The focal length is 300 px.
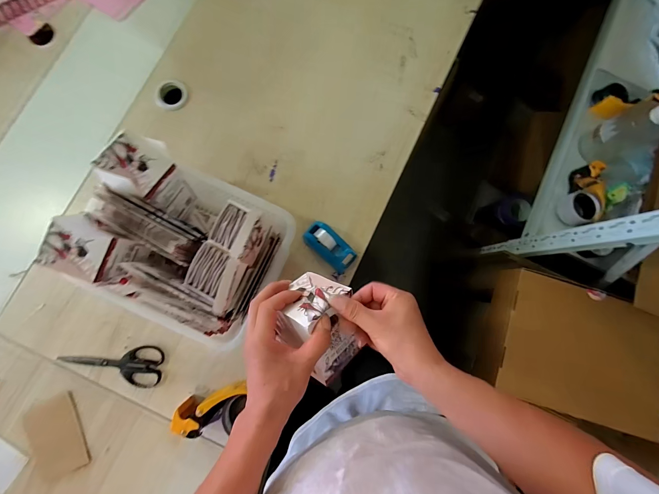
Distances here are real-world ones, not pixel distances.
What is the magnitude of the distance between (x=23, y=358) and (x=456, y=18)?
48.00 inches

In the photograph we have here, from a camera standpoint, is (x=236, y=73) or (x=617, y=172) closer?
(x=236, y=73)

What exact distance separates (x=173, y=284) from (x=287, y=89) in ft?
1.615

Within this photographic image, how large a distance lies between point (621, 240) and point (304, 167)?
64.2cm

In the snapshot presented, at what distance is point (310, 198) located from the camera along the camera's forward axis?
65.8cm

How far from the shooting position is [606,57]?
914mm

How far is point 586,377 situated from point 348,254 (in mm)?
790

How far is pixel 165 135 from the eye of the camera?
24.99 inches

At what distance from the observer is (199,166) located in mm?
626

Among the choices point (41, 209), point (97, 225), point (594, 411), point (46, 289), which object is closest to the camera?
point (97, 225)

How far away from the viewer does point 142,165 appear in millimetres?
502

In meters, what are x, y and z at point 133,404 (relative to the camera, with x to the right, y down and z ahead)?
(-0.384, 0.309, 0.587)

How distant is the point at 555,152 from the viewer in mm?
899

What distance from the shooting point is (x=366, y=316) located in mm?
358

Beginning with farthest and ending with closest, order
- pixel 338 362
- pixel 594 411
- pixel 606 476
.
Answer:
pixel 594 411, pixel 338 362, pixel 606 476

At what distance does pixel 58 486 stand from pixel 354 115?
0.942 meters

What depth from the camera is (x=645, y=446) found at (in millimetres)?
759

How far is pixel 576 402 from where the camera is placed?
2.803 feet

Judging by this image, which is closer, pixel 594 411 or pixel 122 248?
pixel 122 248

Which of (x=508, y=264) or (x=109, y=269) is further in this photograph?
(x=508, y=264)

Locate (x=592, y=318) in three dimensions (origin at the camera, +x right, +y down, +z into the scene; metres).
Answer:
(0.682, 0.186, 0.778)

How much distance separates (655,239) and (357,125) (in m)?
0.586

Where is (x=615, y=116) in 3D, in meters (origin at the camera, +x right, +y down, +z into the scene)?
(0.755, -0.346, 0.794)
